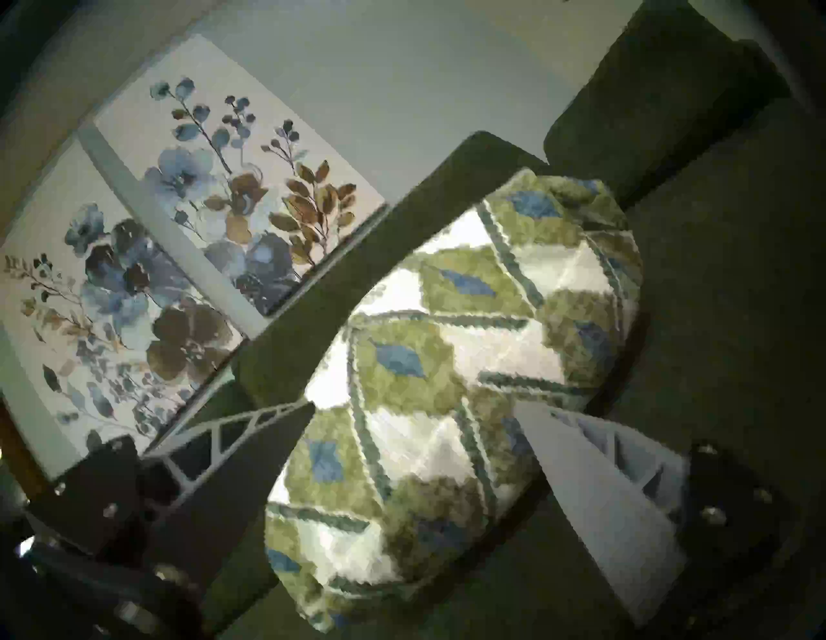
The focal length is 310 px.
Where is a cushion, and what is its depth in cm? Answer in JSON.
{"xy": [514, 303], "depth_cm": 21.8}
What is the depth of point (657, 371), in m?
0.246
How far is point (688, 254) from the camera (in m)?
0.308
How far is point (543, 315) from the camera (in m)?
0.212
